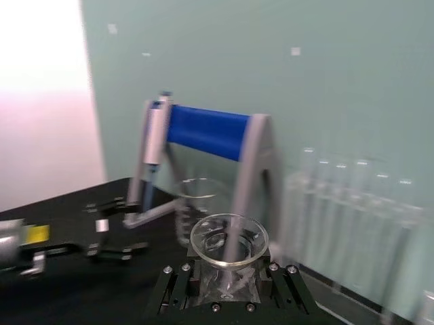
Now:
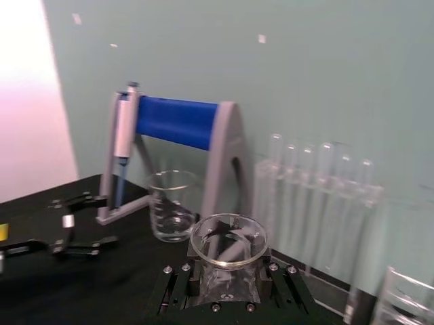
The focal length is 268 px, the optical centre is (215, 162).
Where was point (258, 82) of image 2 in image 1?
[289, 94]
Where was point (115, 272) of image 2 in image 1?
[142, 276]
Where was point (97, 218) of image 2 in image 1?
[124, 221]
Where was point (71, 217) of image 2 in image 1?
[104, 221]
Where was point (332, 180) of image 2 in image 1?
[367, 197]
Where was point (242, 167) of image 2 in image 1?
[271, 180]
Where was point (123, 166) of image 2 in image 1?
[152, 172]
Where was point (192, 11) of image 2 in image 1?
[225, 23]
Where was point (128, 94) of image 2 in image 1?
[160, 103]
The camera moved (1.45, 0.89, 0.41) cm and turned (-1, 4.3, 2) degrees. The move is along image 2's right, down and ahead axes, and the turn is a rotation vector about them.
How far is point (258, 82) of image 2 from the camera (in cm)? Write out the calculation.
Same point in image 1: (289, 94)
Lens distortion: small
With the camera's turn undone = (289, 94) rotated by (1, -4.3, -2) degrees = (266, 88)
Disparity in x = 266 - 258 = 8 px, too small to triangulate
Depth ≈ 43.0 cm
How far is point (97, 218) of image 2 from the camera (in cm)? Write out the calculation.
Same point in image 1: (124, 221)
Lens distortion: small
With the camera's turn undone = (124, 221) rotated by (1, -4.3, -2) degrees = (103, 221)
Disparity in x = 103 - 97 = 6 px, too small to triangulate
Depth ≈ 57.5 cm
